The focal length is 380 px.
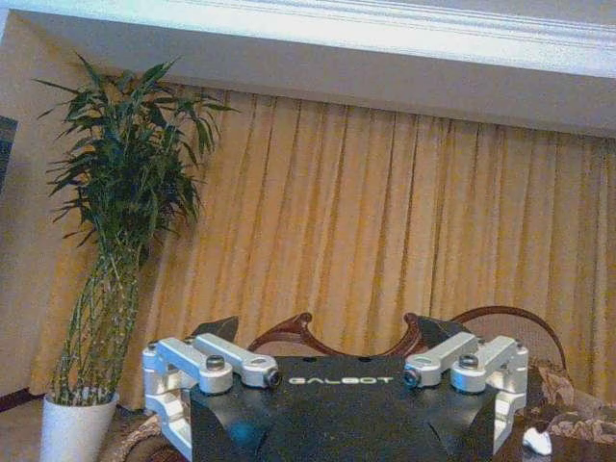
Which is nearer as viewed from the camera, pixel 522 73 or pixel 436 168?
pixel 522 73

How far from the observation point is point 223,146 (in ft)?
8.959

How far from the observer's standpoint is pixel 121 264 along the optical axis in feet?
6.446

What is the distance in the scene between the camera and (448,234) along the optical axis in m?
2.607

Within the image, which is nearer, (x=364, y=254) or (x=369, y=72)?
(x=369, y=72)

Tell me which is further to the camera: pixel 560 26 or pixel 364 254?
pixel 364 254

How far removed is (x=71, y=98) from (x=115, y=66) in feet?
1.170

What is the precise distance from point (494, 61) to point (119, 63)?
7.492 feet

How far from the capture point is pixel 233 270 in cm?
262.0

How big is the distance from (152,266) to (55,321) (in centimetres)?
77.2

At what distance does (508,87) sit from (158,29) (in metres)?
1.941

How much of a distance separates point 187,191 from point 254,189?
0.621 meters

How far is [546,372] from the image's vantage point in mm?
1688

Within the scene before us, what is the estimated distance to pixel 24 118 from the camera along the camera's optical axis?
2227 mm

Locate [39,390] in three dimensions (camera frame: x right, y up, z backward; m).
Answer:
(-1.787, -1.029, -2.494)

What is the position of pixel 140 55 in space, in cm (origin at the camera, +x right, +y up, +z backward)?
(-105.8, 112.5, -235.3)

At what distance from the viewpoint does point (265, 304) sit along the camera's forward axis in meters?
2.599

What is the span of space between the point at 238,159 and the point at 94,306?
4.364 ft

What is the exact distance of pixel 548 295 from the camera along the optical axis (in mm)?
2524

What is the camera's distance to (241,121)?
2754 millimetres

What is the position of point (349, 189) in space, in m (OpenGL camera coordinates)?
(0.282, 0.322, -2.650)
